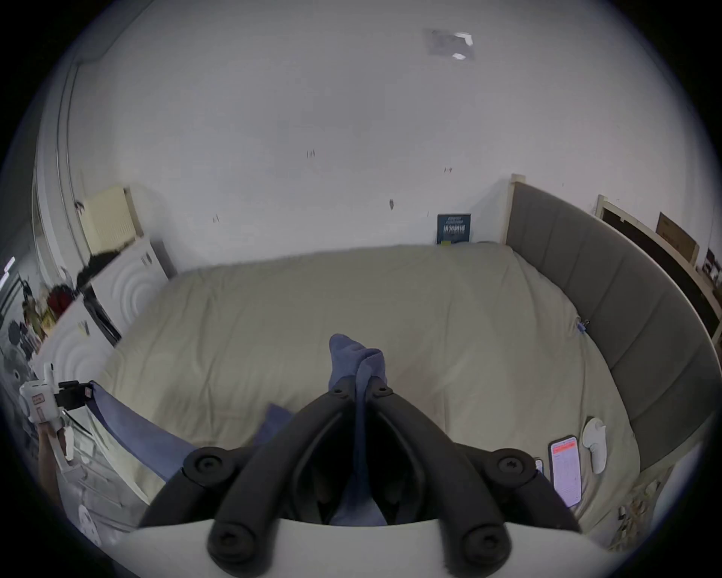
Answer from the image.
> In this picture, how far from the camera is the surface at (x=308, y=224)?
Approximately 40.9 inches.
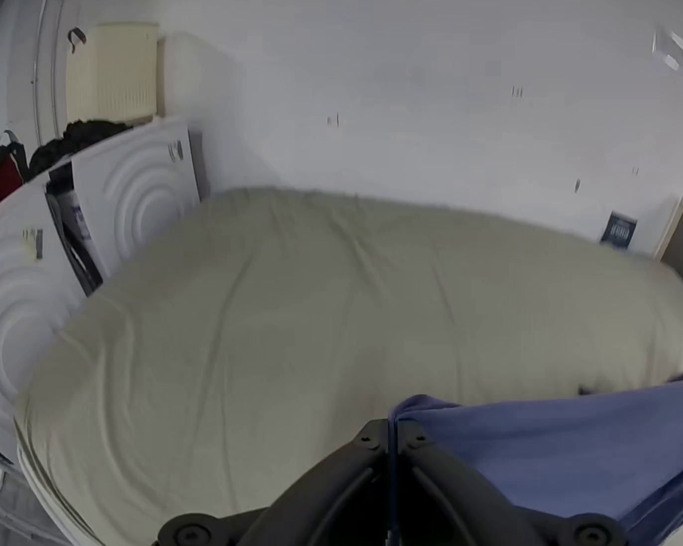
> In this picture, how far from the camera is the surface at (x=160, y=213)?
Approximately 36.6 inches.
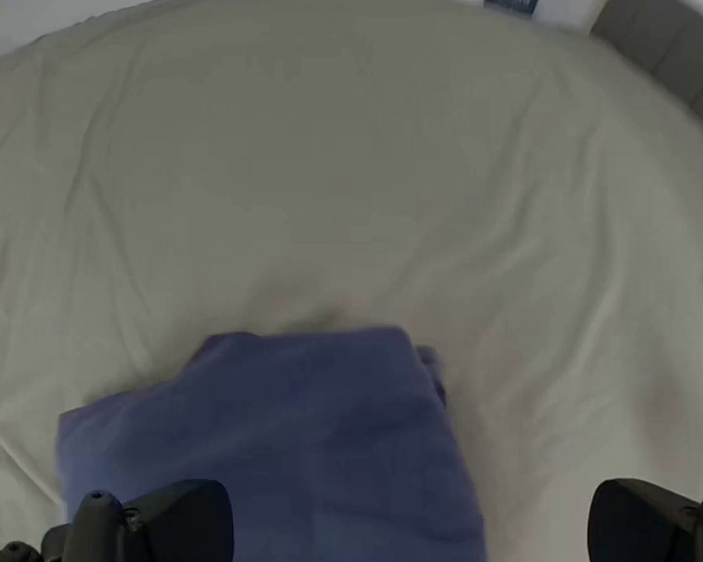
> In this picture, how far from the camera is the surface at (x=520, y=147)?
Approximately 17.6 inches.
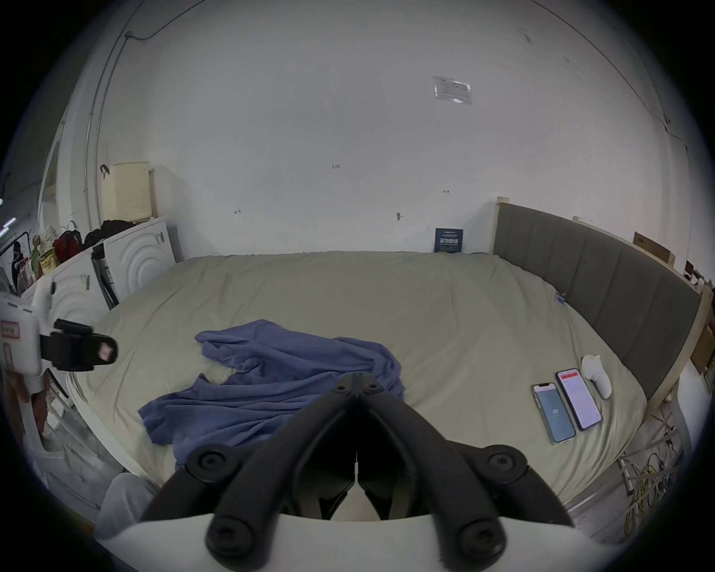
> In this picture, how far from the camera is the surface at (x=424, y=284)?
Approximately 28.5 inches.
